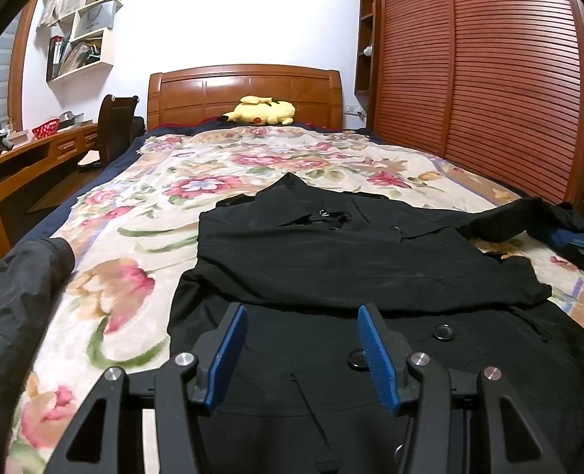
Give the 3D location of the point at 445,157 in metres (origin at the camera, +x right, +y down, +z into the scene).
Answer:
(0.745, -0.396, 1.051)

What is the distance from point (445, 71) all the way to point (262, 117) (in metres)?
1.12

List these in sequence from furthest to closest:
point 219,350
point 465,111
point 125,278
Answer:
1. point 465,111
2. point 125,278
3. point 219,350

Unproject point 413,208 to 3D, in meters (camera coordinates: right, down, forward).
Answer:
(0.251, -0.060, 0.489)

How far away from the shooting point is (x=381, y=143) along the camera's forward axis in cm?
141.6

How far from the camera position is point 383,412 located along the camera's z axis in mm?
146

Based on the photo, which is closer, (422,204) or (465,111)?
(422,204)

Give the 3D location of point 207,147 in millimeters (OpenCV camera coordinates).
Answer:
(-423, -447, 1177)

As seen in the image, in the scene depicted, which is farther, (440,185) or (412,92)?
(412,92)

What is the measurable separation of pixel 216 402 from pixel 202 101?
1.92 metres

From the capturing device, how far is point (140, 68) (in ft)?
4.53

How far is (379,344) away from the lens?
0.272ft

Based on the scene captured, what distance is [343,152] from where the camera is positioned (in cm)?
110.9

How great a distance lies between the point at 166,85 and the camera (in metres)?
1.47

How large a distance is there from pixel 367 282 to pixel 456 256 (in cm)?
17.8

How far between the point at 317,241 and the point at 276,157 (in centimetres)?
73.8

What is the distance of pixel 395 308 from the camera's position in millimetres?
246

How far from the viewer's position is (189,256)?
1.171ft

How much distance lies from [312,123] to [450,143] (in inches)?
42.89

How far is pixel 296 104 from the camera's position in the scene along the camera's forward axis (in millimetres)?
1744

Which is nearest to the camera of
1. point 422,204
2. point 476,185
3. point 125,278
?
point 125,278

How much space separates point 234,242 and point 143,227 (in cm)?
22.9

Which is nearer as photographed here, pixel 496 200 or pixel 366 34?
pixel 496 200
